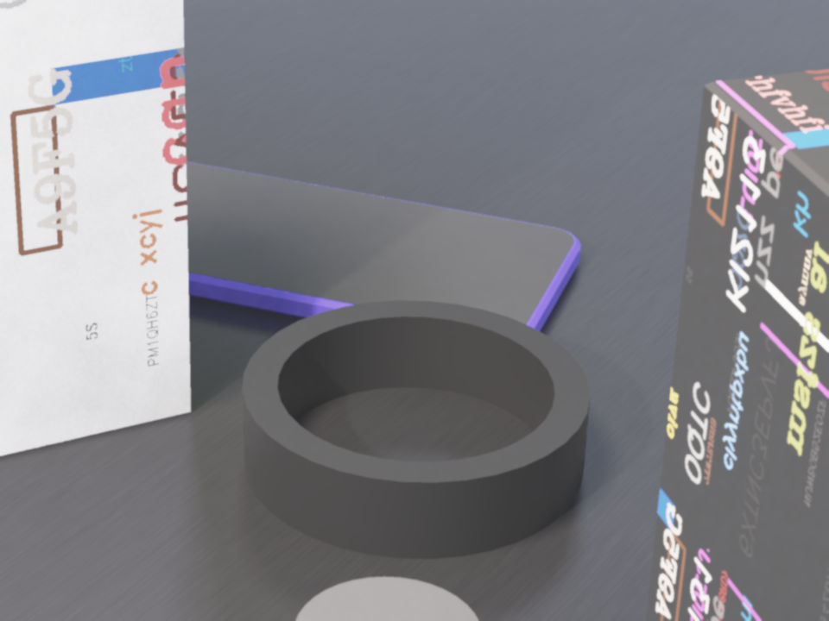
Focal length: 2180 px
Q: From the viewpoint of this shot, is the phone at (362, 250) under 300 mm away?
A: No
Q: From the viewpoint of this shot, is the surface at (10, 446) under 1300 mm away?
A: Yes
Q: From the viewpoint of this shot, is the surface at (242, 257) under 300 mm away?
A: No
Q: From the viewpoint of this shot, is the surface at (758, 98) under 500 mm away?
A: Yes
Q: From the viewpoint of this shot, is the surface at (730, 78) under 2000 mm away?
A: Yes
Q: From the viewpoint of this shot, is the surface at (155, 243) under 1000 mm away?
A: Yes
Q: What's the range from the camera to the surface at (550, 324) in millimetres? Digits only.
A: 679
